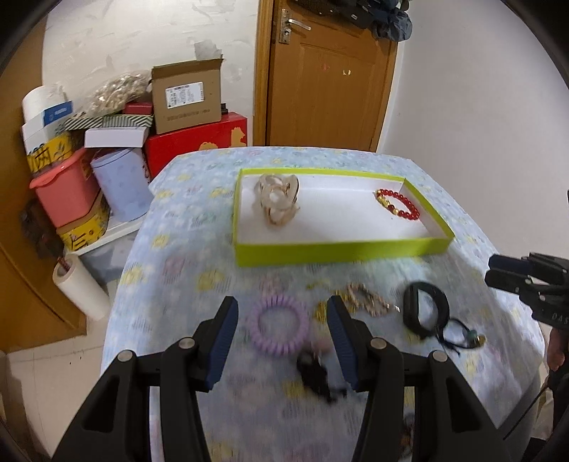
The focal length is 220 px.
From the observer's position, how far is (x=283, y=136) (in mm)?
992

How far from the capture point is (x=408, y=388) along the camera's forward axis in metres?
0.129

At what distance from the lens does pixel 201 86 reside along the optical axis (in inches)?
22.31

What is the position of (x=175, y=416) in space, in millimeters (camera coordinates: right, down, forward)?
(-29, 47, 40)

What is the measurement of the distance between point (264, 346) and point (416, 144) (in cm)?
151.4

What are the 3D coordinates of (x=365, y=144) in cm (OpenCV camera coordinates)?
(57.0, -67.2, 129.6)

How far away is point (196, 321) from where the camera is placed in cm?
16.7

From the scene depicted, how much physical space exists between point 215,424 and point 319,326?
0.116m

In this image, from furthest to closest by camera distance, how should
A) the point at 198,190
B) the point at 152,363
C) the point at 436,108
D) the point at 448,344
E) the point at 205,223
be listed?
the point at 436,108
the point at 198,190
the point at 205,223
the point at 448,344
the point at 152,363

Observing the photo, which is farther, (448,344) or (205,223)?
(205,223)

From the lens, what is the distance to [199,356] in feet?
0.230

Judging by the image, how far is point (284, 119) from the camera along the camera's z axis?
3.028ft

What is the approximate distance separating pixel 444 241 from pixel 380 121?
1.354 meters

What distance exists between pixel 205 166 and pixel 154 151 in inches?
16.93

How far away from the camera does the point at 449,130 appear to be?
866 mm

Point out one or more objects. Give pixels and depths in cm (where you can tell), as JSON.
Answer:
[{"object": "purple coil band", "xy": [277, 325]}, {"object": "table", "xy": [184, 227], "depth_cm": 24.8}, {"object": "green tray", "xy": [341, 247], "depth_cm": 20.4}]

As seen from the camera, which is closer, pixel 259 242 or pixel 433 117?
pixel 259 242

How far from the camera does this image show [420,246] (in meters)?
0.221
